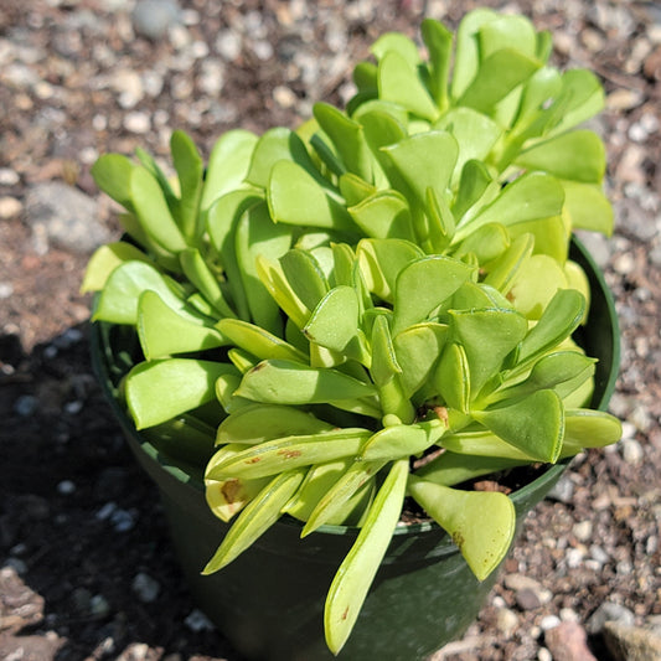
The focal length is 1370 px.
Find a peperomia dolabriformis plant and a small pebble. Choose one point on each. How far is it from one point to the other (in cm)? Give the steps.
Peperomia dolabriformis plant: at (371, 298), depth ≈ 32.0 cm
Small pebble: at (609, 616), depth ≈ 38.9 cm
Offset across the image ≈ 11.3 cm
Depth offset = 38.9 − 32.0 = 6.9 cm
Total distance = √(offset across the image² + depth offset²) = √(11.3² + 6.9²) = 13.2 cm
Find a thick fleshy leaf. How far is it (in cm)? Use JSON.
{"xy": [363, 559], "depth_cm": 27.8}
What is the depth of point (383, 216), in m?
0.301
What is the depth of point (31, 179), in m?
0.499
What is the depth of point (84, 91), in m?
0.528
